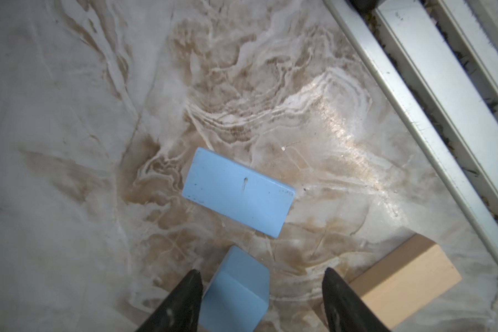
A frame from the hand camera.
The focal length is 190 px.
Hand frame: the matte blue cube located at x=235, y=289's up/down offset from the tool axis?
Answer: down by 3 millimeters
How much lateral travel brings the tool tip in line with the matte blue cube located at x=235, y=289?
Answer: left by 13 millimeters
